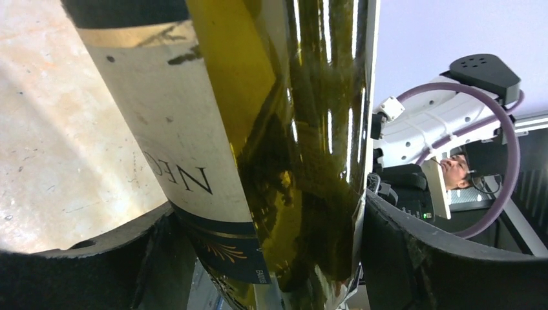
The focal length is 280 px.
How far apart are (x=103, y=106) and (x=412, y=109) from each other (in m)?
0.38

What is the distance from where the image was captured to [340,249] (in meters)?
0.09

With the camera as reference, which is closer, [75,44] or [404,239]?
[404,239]

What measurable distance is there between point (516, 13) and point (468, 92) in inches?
15.54

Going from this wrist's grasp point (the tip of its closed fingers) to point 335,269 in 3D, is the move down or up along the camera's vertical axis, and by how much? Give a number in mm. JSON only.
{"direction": "down", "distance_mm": 19}

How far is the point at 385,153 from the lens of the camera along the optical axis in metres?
0.36

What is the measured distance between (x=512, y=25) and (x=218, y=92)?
2.602 feet

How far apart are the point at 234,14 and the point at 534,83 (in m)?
0.88

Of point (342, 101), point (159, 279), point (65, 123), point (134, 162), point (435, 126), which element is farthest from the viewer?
point (435, 126)

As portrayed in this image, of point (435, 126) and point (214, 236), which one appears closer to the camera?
point (214, 236)

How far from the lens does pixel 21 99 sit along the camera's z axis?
6.80 inches

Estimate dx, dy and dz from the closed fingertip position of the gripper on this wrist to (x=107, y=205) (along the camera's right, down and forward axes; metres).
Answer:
(-0.133, 0.020, 0.065)

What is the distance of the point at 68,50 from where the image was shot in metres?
0.21

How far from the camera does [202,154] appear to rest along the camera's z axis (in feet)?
0.21

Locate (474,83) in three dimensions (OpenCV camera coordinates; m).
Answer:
(0.272, -0.099, 0.383)

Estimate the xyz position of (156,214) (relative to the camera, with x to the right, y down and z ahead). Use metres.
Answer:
(-0.045, 0.022, 0.101)

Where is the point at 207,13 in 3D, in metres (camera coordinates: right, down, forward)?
(-0.013, -0.025, 0.049)

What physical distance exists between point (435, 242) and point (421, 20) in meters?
0.70

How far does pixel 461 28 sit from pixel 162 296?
0.77 m

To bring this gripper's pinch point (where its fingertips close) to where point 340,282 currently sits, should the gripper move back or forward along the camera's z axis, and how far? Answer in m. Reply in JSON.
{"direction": "back", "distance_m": 0.049}

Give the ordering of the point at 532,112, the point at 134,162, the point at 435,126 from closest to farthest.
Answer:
the point at 134,162 → the point at 435,126 → the point at 532,112

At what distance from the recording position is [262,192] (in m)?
0.07

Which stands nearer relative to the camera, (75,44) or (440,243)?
(440,243)

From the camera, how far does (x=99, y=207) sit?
0.681 feet

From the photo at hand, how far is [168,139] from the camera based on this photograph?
6.2 centimetres

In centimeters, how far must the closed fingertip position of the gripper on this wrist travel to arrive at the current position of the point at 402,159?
27.7

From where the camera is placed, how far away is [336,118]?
0.221ft
